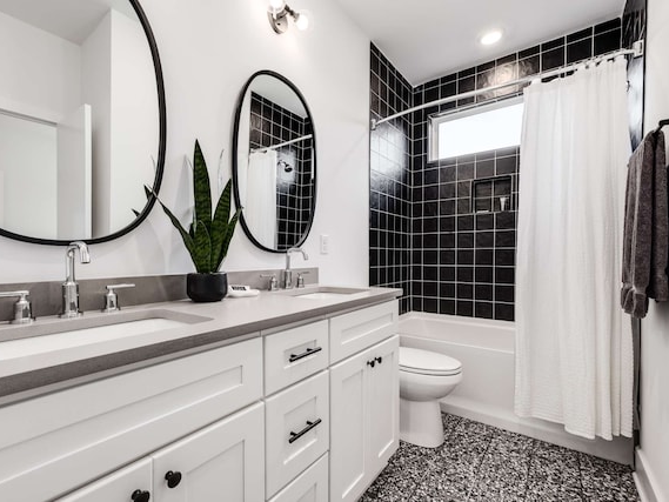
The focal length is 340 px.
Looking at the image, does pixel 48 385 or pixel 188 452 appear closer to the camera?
pixel 48 385

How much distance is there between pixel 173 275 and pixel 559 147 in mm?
2078

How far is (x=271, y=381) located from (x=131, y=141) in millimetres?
919

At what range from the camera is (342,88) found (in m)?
2.24

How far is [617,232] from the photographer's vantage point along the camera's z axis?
5.68ft

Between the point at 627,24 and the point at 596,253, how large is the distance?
152 centimetres

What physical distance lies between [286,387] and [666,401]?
4.66ft

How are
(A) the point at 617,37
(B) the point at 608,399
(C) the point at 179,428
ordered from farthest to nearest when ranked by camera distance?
1. (A) the point at 617,37
2. (B) the point at 608,399
3. (C) the point at 179,428

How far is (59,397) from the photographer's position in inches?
21.3

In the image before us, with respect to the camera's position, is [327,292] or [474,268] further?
[474,268]

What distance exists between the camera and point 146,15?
119 centimetres

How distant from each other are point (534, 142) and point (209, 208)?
1.84 m

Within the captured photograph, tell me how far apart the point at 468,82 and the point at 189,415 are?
3109 millimetres

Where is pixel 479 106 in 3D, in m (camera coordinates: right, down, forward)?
(1.17, -1.18, 2.84)

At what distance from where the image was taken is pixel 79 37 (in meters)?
1.03

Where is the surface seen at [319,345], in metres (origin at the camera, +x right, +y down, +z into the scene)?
(-0.05, 0.31, 1.14)

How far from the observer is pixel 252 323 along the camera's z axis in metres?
0.87

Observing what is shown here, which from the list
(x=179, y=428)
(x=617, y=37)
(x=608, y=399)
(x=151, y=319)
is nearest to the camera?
(x=179, y=428)

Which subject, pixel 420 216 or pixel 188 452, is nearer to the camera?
pixel 188 452

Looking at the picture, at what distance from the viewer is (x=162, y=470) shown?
2.22ft

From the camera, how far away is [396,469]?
1684mm

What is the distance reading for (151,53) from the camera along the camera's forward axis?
3.92 ft

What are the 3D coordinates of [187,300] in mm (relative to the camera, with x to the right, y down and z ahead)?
(-549, 184, 1262)
